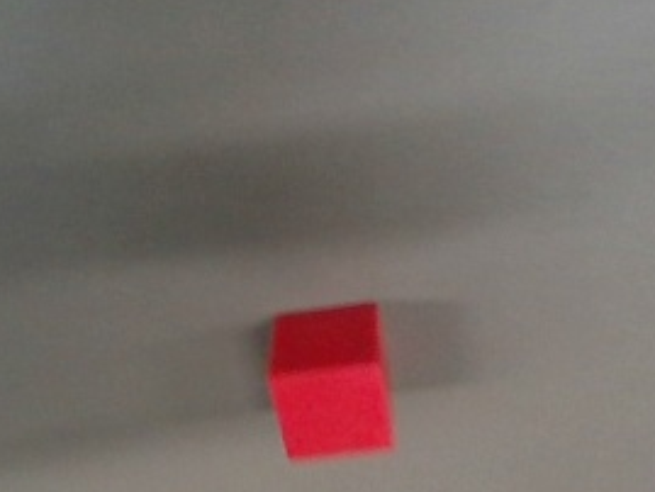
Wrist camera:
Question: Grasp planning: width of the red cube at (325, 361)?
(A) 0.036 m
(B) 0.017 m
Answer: A

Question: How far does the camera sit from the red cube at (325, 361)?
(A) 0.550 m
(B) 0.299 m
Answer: B

